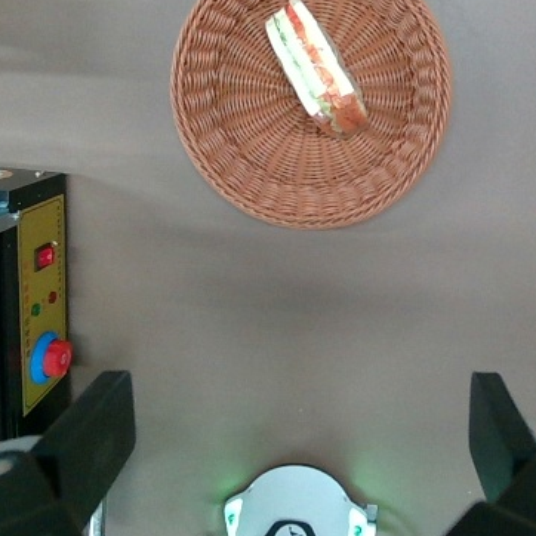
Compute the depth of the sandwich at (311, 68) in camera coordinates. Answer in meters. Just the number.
0.537

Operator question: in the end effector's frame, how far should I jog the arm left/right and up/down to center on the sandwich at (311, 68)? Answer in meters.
left 0.020 / up 0.108

